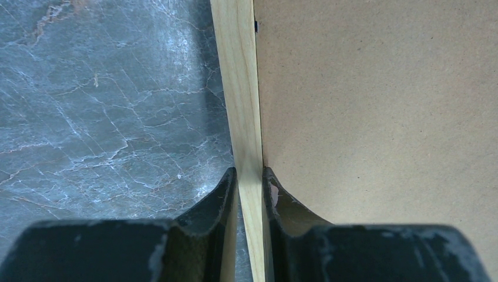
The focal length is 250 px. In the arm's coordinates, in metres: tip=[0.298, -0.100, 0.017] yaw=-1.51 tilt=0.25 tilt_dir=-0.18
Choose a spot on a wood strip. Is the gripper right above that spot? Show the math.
Wood strip: at (232, 11)
Spot straight below the gripper: (249, 173)
Offset right in the picture ≈ -0.006 m
Offset up in the picture ≈ 0.086 m
Picture right, in the arm's axes = (cos(yaw), sin(yaw)) = (cos(-1.51), sin(-1.51)) = (0.061, -0.998)
Picture up, in the arm's axes = (-sin(yaw), cos(yaw)) = (0.998, 0.061)
Move = offset right * picture right + offset up * picture up = -0.006 * (0.061, -0.998) + 0.086 * (0.998, 0.061) = (0.085, 0.011) m
Goal = tip + move = (0.298, -0.100) + (0.085, 0.011) = (0.383, -0.089) m
Length of the move = sqrt(0.085^2 + 0.011^2) = 0.086 m
Lined up (within 0.02 m)? 0.086 >= 0.02, so no
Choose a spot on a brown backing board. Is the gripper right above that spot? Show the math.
Brown backing board: at (377, 69)
Spot straight below the gripper: (249, 173)
Offset right in the picture ≈ 0.064 m
Offset up in the picture ≈ 0.059 m
Picture right, in the arm's axes = (cos(yaw), sin(yaw)) = (cos(-1.51), sin(-1.51)) = (0.061, -0.998)
Picture up, in the arm's axes = (-sin(yaw), cos(yaw)) = (0.998, 0.061)
Move = offset right * picture right + offset up * picture up = 0.064 * (0.061, -0.998) + 0.059 * (0.998, 0.061) = (0.063, -0.060) m
Goal = tip + move = (0.298, -0.100) + (0.063, -0.060) = (0.361, -0.160) m
Length of the move = sqrt(0.063^2 + (-0.060)^2) = 0.087 m
Lined up (within 0.02 m)? 0.087 >= 0.02, so no
